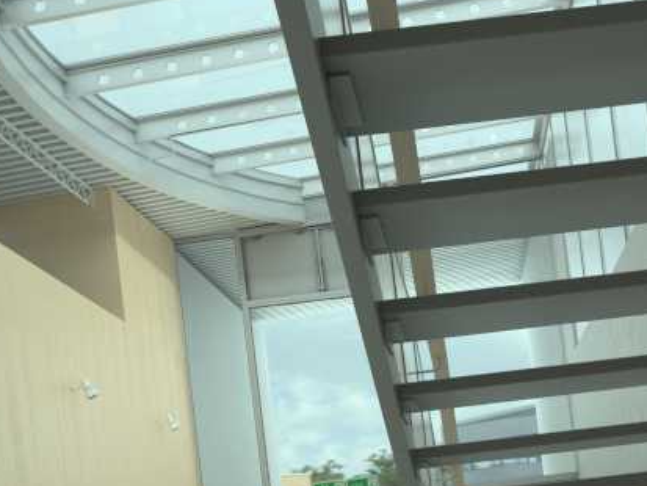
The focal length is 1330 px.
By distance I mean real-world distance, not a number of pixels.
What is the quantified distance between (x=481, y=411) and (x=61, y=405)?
656 cm

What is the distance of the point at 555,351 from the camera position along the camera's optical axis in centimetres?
1665

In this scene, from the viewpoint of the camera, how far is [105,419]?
42.2 feet

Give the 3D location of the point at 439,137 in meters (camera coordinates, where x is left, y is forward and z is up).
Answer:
(-1.41, 16.55, 1.23)

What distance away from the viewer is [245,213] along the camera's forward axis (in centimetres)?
1641

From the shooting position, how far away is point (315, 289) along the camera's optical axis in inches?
678

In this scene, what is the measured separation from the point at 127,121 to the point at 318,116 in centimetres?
1155

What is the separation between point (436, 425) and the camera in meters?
16.6

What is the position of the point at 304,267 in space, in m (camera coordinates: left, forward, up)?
(0.23, 17.29, -0.33)

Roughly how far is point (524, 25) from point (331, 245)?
14.7 metres

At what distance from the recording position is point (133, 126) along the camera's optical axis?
46.5 feet

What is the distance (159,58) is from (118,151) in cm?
149

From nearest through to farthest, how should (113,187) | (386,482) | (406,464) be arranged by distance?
(406,464), (113,187), (386,482)

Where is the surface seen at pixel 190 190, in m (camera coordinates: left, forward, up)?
(1.43, 15.27, 0.52)

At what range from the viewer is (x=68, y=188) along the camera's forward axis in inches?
541

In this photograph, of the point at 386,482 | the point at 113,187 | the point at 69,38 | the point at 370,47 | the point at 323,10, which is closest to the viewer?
the point at 370,47

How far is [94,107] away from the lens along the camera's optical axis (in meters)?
13.3

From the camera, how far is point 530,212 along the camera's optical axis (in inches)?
128

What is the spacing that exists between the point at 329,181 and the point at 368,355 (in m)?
0.81

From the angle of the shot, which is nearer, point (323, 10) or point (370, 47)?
point (370, 47)

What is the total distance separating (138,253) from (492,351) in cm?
451

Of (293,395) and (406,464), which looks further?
(293,395)

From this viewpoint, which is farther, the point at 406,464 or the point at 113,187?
the point at 113,187
